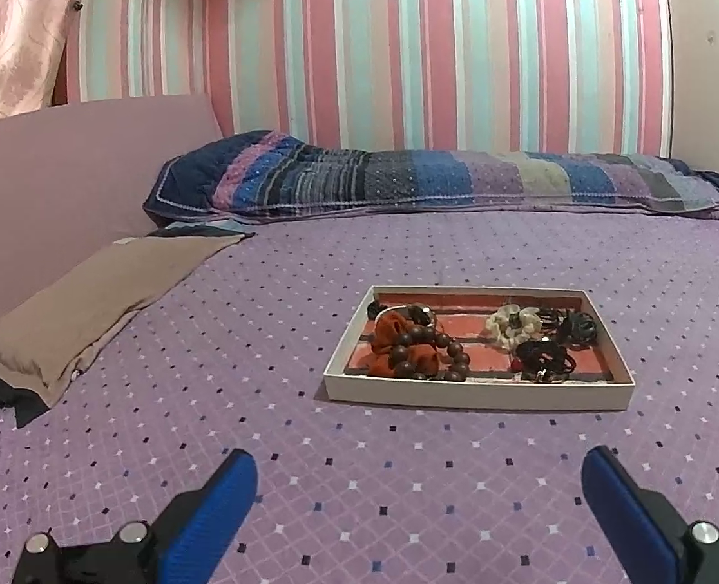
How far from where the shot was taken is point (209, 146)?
1510mm

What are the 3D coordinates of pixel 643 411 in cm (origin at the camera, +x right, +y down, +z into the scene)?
(30.3, 12.4, 33.3)

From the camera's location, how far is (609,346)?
1.349 feet

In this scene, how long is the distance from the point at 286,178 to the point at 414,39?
931 millimetres

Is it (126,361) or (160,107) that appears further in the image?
(160,107)

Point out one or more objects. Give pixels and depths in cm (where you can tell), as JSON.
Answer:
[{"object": "bedspread", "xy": [416, 554], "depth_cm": 24.2}, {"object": "rust-orange scrunchie", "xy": [393, 335], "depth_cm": 45.3}, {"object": "black hair tie", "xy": [541, 355]}, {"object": "shallow white tray", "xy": [473, 394], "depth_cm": 37.7}, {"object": "long striped bolster", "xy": [449, 181], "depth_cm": 117.5}, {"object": "brown pillow", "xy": [93, 310], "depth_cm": 66.2}]

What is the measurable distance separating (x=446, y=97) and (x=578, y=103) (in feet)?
2.09

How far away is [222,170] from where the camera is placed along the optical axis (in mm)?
1372

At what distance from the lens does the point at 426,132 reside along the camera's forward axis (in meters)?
1.72

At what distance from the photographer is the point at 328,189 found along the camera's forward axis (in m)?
1.24

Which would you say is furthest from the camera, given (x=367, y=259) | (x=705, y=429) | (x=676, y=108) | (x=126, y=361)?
(x=676, y=108)

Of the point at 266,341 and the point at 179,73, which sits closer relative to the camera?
the point at 266,341

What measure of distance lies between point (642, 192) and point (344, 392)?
1.28 metres

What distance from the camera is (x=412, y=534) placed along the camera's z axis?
0.847 ft

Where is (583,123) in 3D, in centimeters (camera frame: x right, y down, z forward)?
(102.4, -83.8, 155.6)

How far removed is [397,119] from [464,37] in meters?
0.51

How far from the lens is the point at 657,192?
1093 millimetres

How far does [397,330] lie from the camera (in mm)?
462
